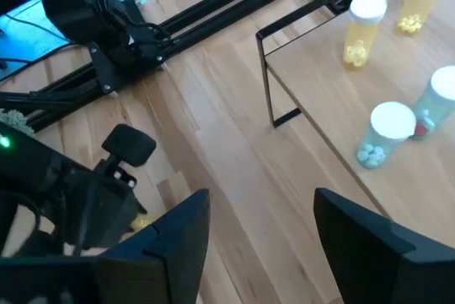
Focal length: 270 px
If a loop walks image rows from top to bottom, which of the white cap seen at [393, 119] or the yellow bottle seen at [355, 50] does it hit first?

the yellow bottle

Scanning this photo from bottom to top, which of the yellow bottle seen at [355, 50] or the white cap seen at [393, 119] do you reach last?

the yellow bottle

